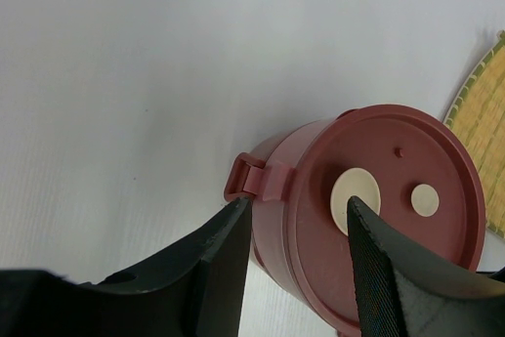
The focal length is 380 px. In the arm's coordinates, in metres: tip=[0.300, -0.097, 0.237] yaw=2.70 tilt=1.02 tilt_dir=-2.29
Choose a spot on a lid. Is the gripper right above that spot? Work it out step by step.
Lid: pixel (422, 170)
Where the gripper would land: (202, 197)
Error right in the image ≈ 0.116 m
Error up in the image ≈ 0.018 m
Image right, in the arm's axes = (cos(yaw), sin(yaw)) = (cos(2.70), sin(2.70)) = (-0.904, 0.427)
Image up, in the arm's axes = (-sin(yaw), cos(yaw)) = (-0.427, -0.904)
Move = error right · image right + error up · image up = 0.116 · (-0.904, 0.427) + 0.018 · (-0.427, -0.904) = (-0.113, 0.033) m
New position = tip + move = (0.300, -0.097) + (-0.113, 0.033) = (0.187, -0.064) m
Distance to move = √((-0.113)² + 0.033²) = 0.118 m
Lined up (within 0.02 m)? 0.118 ≥ 0.02, so no
